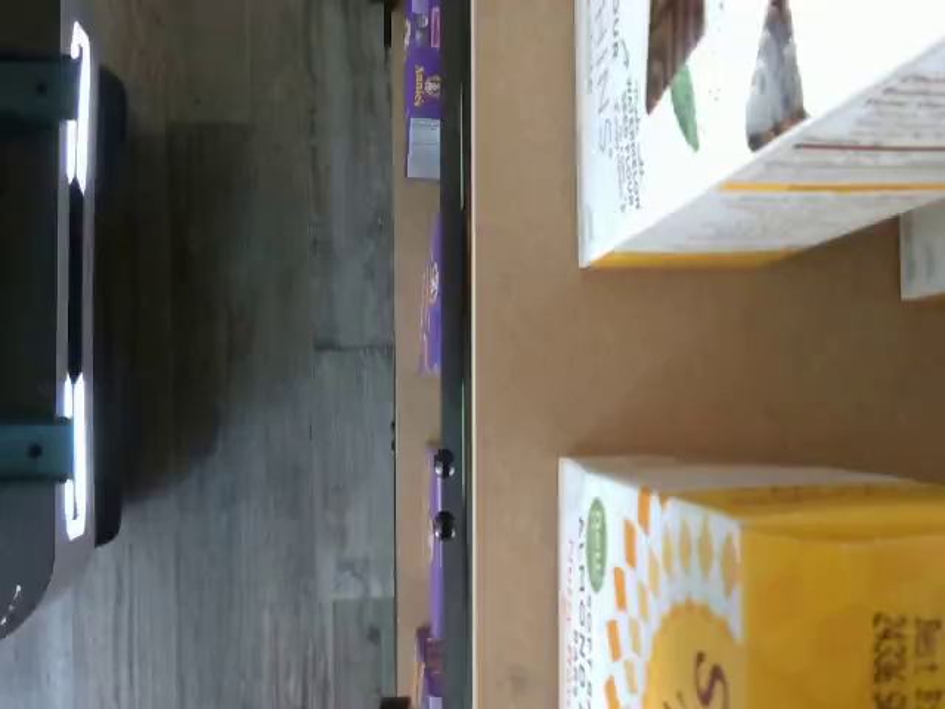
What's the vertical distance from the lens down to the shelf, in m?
0.242

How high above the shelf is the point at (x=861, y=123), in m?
0.131

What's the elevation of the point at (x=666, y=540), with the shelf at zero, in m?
0.099

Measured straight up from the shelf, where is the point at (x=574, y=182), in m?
0.000

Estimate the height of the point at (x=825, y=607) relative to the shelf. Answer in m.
0.134

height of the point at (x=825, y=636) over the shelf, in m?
0.134

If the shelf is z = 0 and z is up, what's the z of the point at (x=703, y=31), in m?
0.100

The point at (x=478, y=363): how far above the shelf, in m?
0.000

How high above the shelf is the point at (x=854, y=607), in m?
0.135

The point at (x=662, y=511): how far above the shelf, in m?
0.097

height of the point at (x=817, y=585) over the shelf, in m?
0.134

